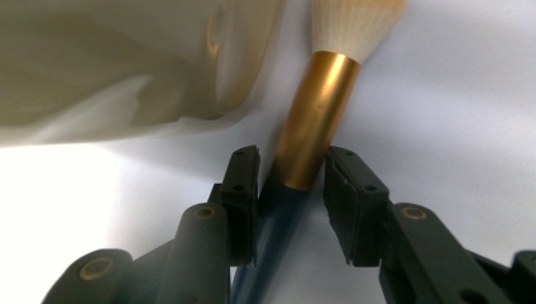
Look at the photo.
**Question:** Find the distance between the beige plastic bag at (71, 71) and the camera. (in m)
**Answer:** Approximately 0.112 m.

